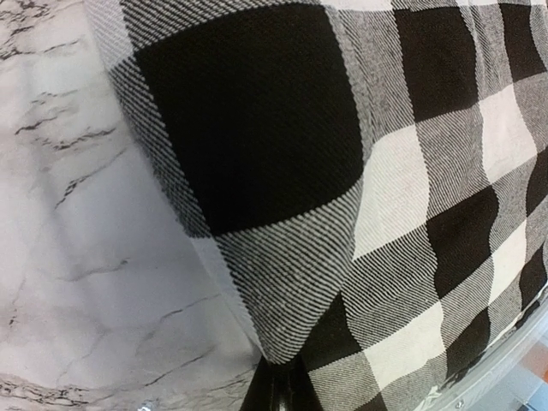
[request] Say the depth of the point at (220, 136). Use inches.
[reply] 2.3 inches
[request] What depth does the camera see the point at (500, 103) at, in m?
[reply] 0.100 metres
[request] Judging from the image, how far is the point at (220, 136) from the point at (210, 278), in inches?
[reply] 1.6 inches
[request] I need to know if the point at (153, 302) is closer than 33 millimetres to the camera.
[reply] nope
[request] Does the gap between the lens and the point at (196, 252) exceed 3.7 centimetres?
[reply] yep
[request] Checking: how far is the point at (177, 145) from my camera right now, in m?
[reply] 0.061 metres
